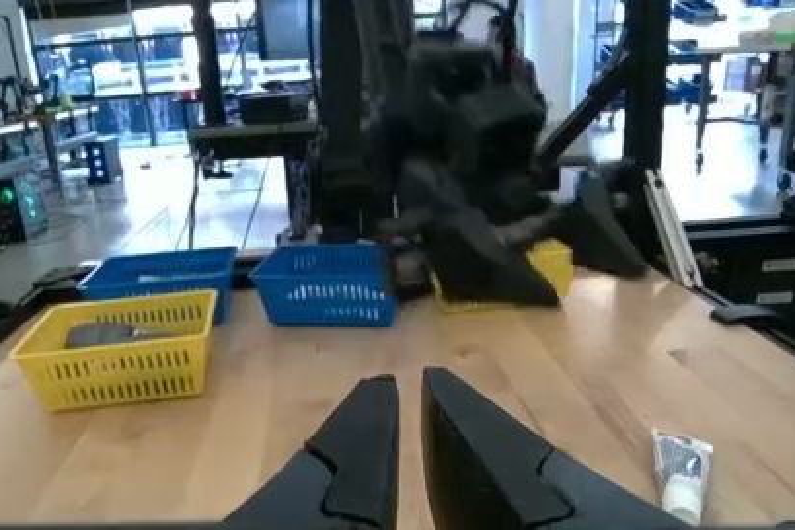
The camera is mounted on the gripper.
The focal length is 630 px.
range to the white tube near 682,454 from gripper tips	340 mm.
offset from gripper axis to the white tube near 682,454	Right: 192 mm; down: 171 mm.
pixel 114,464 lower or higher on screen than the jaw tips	Lower.
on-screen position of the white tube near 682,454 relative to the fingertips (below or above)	Below.
